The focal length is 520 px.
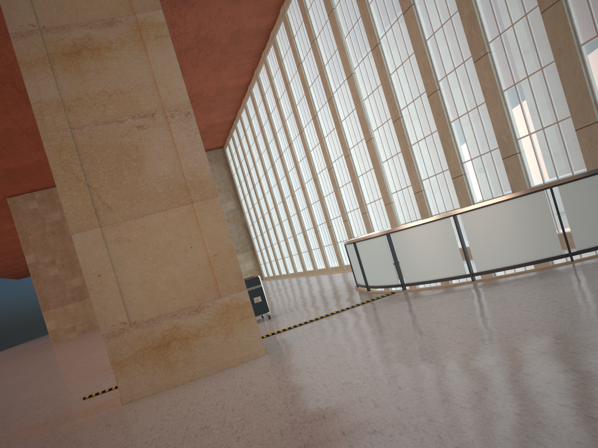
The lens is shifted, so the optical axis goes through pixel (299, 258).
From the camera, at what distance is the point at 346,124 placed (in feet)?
97.0

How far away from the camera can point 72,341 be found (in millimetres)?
47380

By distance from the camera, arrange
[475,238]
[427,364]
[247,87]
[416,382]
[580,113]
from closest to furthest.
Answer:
[416,382] < [427,364] < [475,238] < [580,113] < [247,87]

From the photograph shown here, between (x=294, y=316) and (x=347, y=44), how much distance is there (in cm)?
1679

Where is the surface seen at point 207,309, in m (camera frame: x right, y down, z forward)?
(-1.92, 1.08, 10.77)

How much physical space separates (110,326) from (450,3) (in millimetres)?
16159

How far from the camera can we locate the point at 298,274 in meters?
48.8

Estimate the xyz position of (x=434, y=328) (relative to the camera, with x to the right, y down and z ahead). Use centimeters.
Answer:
(230, 119, 875)

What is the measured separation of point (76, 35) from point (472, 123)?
1403cm

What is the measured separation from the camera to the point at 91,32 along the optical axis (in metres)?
10.6

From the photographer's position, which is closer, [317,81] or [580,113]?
[580,113]

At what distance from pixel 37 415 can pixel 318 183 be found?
26987mm

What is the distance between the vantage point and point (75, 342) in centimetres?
4406

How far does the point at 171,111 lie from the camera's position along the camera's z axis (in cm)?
1084

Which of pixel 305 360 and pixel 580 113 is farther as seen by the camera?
pixel 580 113

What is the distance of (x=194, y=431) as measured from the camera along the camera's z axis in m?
6.94

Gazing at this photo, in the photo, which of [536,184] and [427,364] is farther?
[536,184]

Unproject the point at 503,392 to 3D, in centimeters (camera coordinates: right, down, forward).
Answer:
(201, 133, 507)

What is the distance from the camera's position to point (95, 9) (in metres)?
10.6

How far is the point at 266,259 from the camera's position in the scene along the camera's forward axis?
61068 mm

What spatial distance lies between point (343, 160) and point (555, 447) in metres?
28.6

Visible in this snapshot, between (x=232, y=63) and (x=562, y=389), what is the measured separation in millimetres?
39520

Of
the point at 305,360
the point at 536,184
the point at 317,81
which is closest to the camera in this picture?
the point at 305,360
